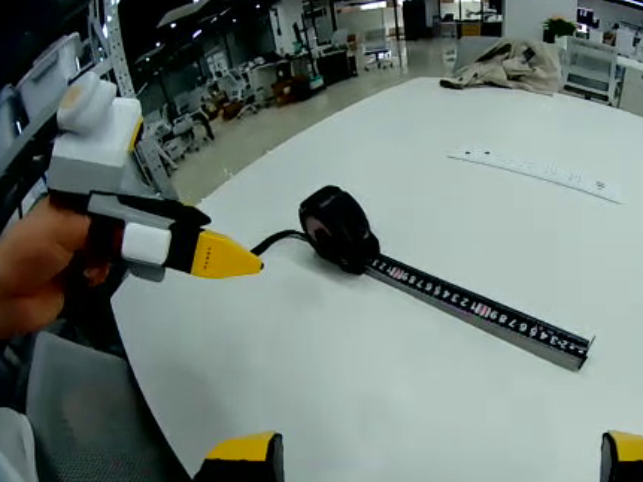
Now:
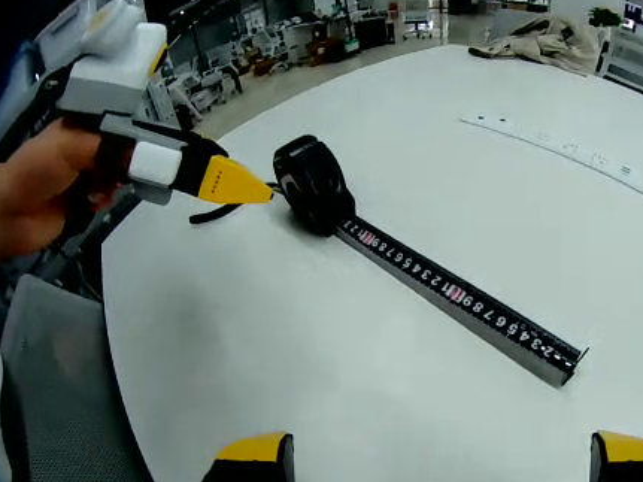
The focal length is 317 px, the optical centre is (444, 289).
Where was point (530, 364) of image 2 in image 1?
[550, 356]
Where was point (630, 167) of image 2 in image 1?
[604, 182]
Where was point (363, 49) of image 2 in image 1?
[328, 85]
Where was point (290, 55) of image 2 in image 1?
[256, 97]
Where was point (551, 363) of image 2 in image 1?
[568, 353]
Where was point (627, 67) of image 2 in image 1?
[585, 74]
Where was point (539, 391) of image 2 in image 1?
[556, 377]
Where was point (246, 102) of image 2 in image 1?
[219, 147]
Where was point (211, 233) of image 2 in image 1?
[233, 283]
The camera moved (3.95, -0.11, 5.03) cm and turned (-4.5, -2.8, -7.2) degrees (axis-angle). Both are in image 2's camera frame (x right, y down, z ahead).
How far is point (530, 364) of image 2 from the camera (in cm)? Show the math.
Match in image 1: (550, 356)
Lens distortion: too large to triangulate
Depth ≈ 20.8 cm
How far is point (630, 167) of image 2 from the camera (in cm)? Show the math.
Match in image 1: (604, 182)
Lens distortion: too large to triangulate
Depth ≈ 37.4 cm
